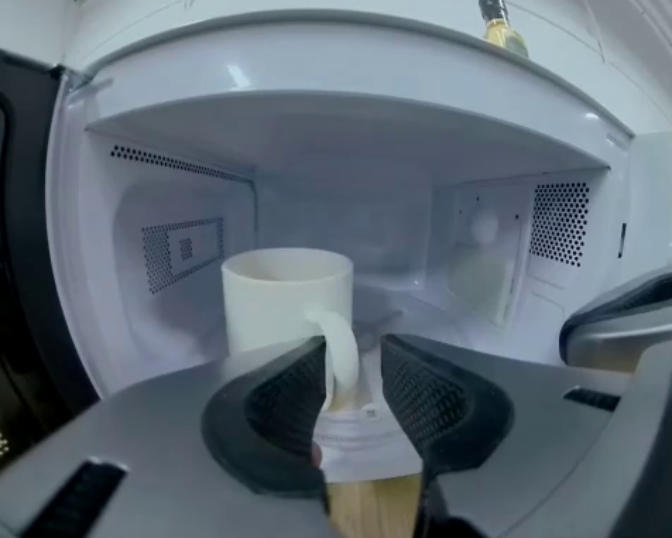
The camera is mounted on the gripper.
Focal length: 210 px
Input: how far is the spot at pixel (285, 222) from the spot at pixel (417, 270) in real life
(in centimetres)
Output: Approx. 23.2 cm
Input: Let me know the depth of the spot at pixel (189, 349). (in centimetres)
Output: Approx. 16.5 cm
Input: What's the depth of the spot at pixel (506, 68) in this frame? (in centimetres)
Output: Approx. 4.4 cm
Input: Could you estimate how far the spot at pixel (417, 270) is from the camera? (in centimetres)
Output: Approx. 35.2 cm
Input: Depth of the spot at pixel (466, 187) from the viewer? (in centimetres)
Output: Approx. 21.5 cm
